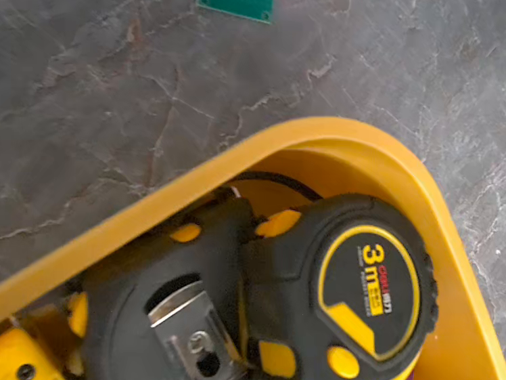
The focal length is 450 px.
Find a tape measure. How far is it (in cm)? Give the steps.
Position in the image: (338, 285)
Endpoints: (250, 360), (424, 247)
Apparent span = sqrt((424 - 250)^2 + (360 - 247)^2) = 207 px
True span ≈ 6.7 cm
Distance from the camera = focal length * true span / apparent span = 450 * 6.7 / 207 = 14.6 cm
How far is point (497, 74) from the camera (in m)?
0.25
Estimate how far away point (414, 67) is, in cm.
21.9
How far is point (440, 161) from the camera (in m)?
0.23
